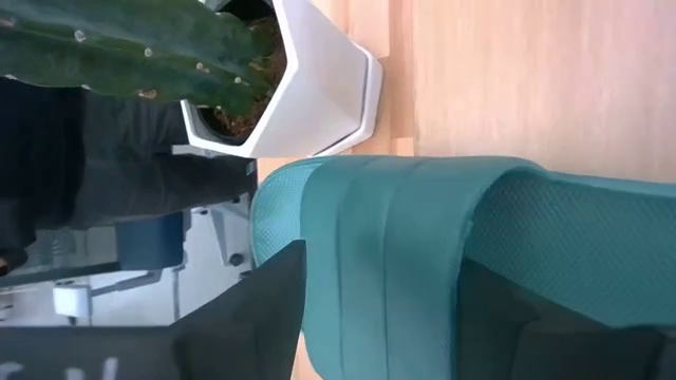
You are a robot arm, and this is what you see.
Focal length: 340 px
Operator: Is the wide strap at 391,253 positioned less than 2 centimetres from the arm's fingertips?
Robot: Yes
